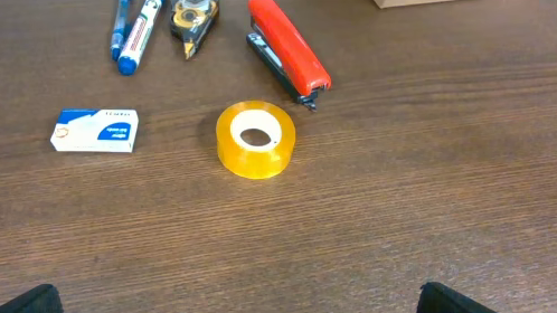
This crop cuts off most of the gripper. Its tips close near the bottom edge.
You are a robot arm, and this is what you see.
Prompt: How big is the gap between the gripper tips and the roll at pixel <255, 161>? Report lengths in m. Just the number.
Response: 0.146

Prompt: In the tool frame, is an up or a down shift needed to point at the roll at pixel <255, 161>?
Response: down

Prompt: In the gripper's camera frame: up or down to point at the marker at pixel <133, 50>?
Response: up

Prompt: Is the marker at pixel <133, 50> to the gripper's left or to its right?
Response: left

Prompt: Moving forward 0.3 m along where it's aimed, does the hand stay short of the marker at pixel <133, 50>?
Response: nope

